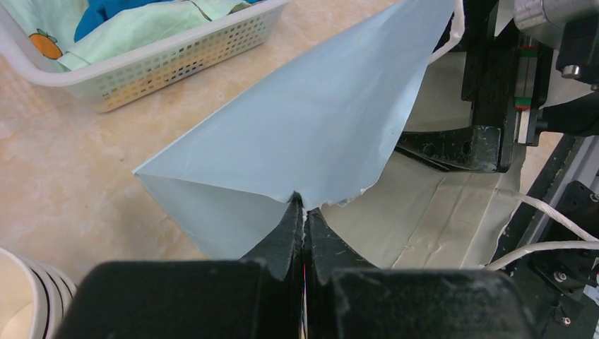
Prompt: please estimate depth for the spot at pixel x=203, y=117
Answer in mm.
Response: 410

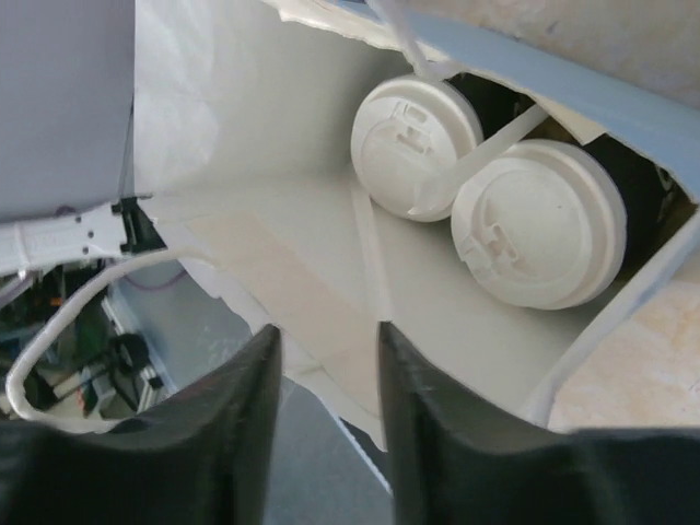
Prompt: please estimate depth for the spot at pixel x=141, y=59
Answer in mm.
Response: 221

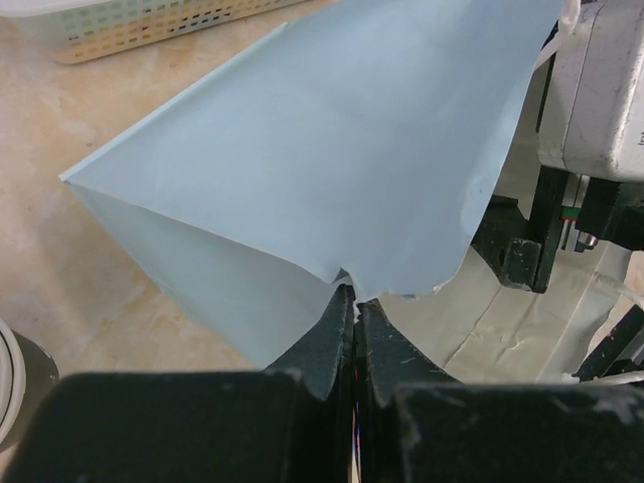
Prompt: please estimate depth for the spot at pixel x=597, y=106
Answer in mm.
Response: 96

